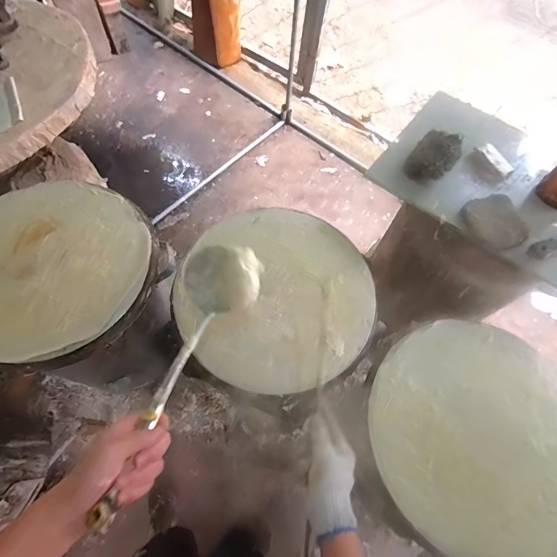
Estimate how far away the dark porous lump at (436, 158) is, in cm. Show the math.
Endpoints: (451, 133), (415, 181)
Actual size ≈ 12.1 cm
Size in pixels = √((451 − 415)² + (181 − 133)²) = 60 px
Focal length ≈ 360 px
Depth = focal length × actual size / size in pixels = 360 × 12.1 / 60 = 72.6 cm
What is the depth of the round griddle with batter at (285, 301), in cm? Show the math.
Endpoints: (171, 301), (375, 301)
Actual size ≈ 40.2 cm
Size in pixels = 375 − 171 = 204 px
Depth = focal length × actual size / size in pixels = 360 × 40.2 / 204 = 70.9 cm
